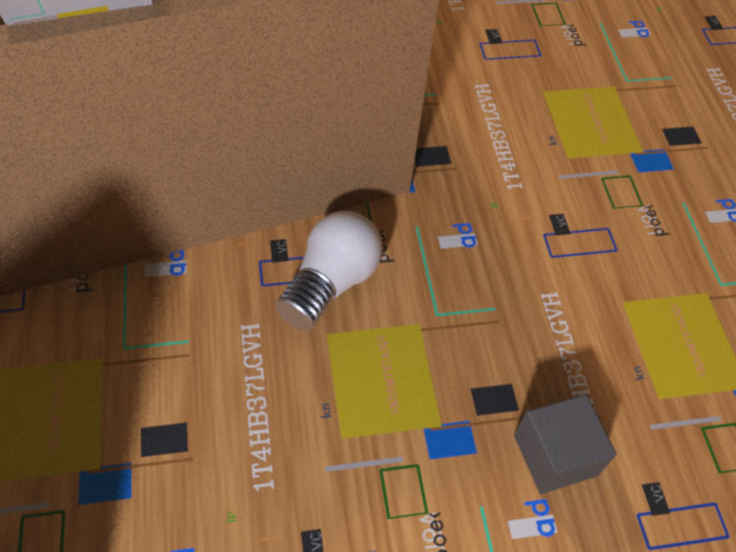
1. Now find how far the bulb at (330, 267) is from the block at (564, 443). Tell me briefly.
6.1 inches or so.
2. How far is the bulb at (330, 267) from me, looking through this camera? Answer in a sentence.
The depth is 17.5 inches.
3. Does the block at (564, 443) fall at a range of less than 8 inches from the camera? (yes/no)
No.
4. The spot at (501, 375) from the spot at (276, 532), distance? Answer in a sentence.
It's about 5.9 inches.
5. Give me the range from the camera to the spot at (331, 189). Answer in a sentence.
I'd say 19.4 inches.
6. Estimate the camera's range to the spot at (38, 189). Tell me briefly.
16.0 inches or so.
